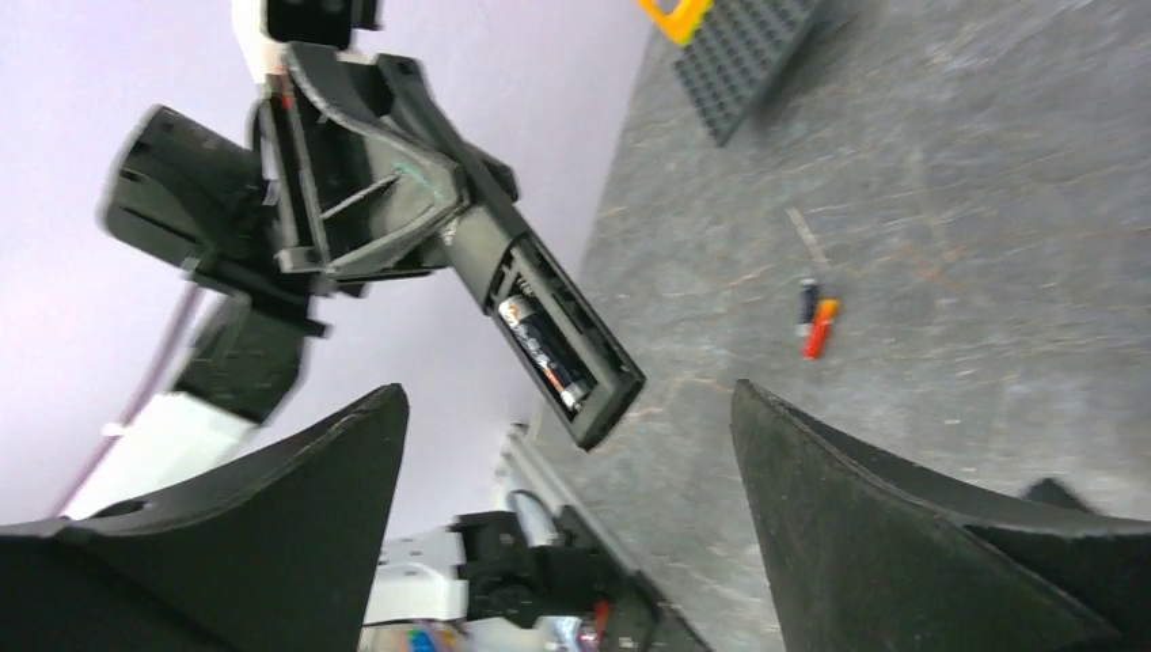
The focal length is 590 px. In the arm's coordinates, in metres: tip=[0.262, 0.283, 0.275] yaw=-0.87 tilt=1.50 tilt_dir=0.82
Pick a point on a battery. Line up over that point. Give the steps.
Battery: at (530, 322)
Going straight down, the gripper lands at: (1081, 515)
Gap right in the picture ~ -0.024 m
Gap up in the picture ~ 0.035 m
Picture right, in the arm's axes = (cos(yaw), sin(yaw)) = (cos(-0.87), sin(-0.87)) = (0.645, -0.764)
Picture up, in the arm's axes = (-sin(yaw), cos(yaw)) = (0.764, 0.645)
Move = gap right * picture right + gap up * picture up = -0.024 * (0.645, -0.764) + 0.035 * (0.764, 0.645) = (0.011, 0.041) m
Goal = tip + move = (0.262, 0.283) + (0.011, 0.041) = (0.273, 0.324) m
Length of the move = sqrt(0.011**2 + 0.041**2) = 0.042 m
Lined up to begin with (within 0.02 m)? 0.042 >= 0.02, so no
